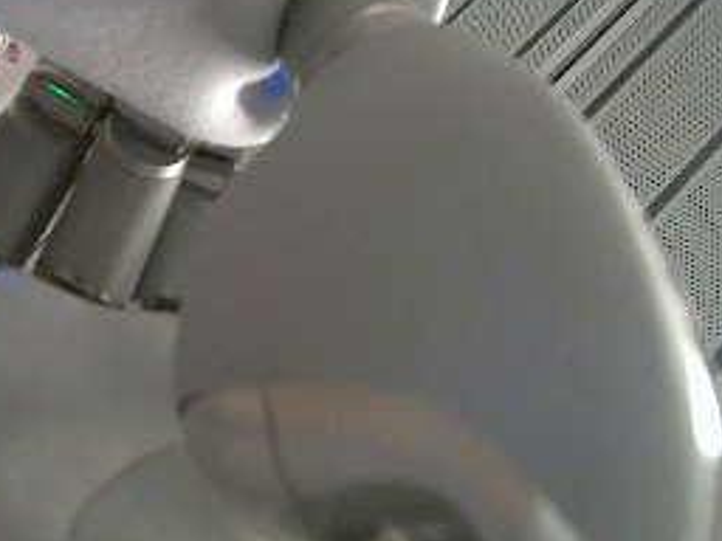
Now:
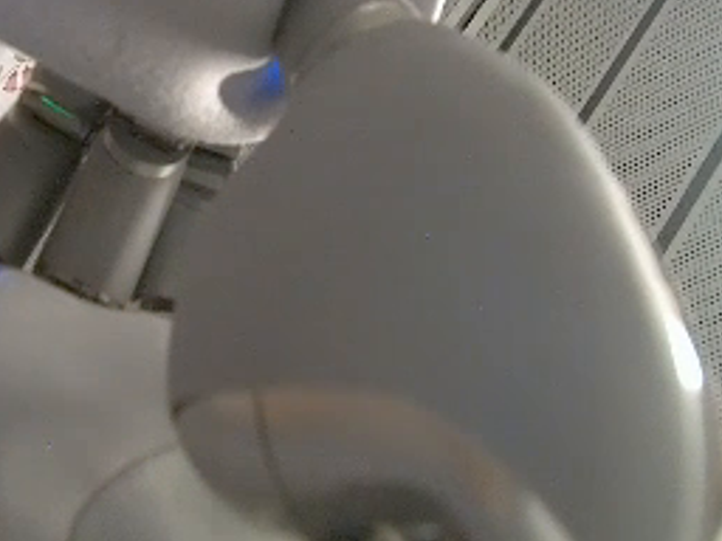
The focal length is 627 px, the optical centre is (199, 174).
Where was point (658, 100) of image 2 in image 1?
[713, 233]
